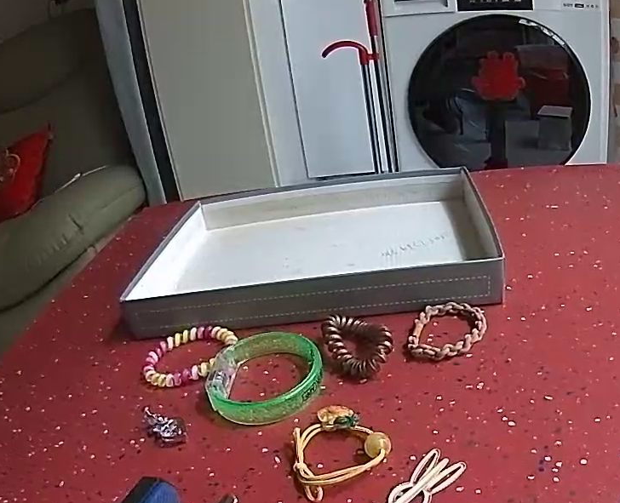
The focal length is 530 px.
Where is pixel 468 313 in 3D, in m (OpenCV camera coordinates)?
(0.107, 0.041, 0.341)

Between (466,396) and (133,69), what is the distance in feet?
3.829

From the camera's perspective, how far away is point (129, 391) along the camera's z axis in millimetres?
346

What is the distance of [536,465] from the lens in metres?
0.221

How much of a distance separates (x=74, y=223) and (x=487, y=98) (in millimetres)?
1048

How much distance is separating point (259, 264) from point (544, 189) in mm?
315

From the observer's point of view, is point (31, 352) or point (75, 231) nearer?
point (31, 352)

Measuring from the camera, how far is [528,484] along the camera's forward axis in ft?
0.695

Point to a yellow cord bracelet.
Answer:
(337,445)

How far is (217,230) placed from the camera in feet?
1.899

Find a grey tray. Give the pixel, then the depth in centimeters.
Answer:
(318, 292), 36.4 centimeters

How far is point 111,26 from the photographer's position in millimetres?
1137

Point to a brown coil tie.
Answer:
(356, 344)

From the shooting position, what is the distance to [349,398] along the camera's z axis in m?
0.295

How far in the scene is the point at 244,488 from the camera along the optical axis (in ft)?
0.819

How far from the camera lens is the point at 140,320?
396 mm

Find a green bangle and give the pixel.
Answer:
(266, 378)

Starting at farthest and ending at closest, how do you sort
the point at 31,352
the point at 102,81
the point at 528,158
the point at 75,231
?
the point at 102,81
the point at 528,158
the point at 75,231
the point at 31,352

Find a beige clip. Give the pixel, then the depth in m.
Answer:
[416,490], 0.221 m

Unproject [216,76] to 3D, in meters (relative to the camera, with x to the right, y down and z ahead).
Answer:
(-0.220, -0.401, 1.140)

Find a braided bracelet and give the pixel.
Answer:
(445,333)

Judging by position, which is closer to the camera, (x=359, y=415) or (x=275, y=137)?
(x=359, y=415)

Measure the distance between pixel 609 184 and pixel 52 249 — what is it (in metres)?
1.001
